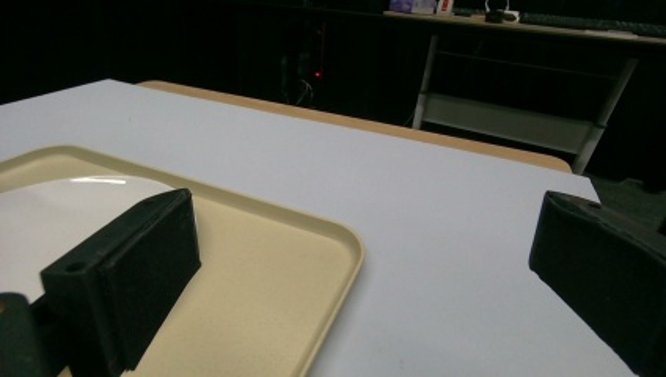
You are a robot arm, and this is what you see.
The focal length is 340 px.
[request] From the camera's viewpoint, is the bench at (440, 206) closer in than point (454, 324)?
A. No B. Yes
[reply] A
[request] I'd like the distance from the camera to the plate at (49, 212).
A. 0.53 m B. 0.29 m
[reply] B
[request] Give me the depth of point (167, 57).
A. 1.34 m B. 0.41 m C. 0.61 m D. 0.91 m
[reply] A
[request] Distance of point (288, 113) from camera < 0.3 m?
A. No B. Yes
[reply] A
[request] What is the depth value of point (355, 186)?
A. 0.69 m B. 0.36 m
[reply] B
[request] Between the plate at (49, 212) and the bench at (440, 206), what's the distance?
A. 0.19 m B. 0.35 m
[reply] B
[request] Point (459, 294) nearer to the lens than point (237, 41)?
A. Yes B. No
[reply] A
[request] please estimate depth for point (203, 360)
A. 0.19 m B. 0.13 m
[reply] A
